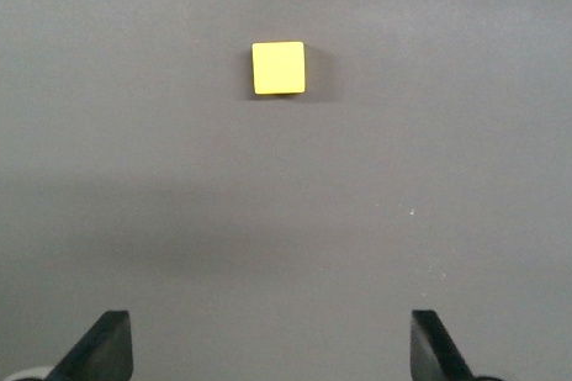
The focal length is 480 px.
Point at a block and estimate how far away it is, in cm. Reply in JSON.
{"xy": [280, 61], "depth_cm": 47.4}
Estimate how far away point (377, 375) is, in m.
0.60
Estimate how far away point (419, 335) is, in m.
0.14
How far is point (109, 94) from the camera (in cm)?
53.7
